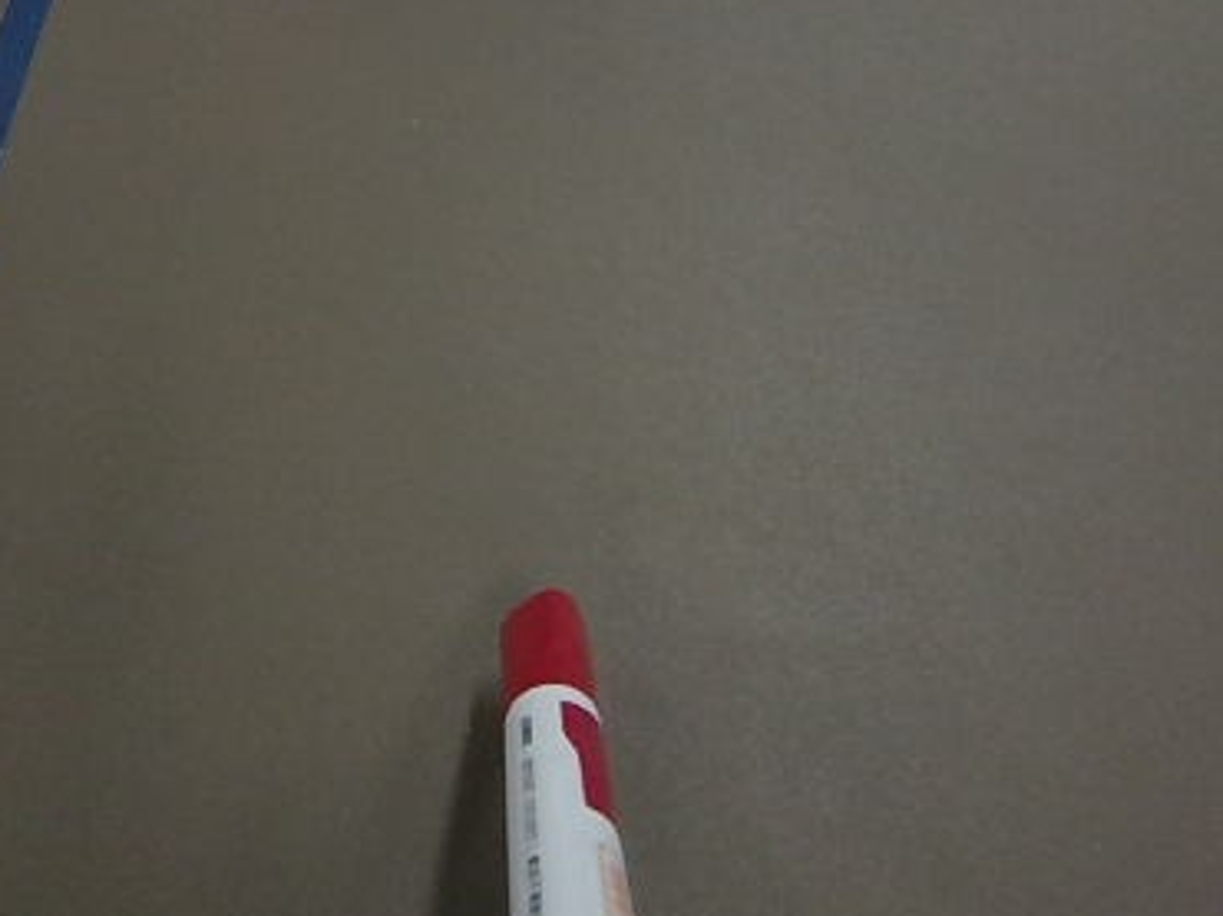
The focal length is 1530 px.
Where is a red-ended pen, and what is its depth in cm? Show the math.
Position in the image: (570, 897)
Opposite edges: (511, 841), (616, 827)
Span in the image = √((616 - 511)² + (841 - 827)²) = 106 px
Physical span ≈ 1.4 cm
Distance = focal length × physical span / span in the image = 1530 × 1.4 / 106 = 20.2 cm
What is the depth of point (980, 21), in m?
0.39
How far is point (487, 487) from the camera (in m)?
0.29
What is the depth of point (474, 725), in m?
0.27
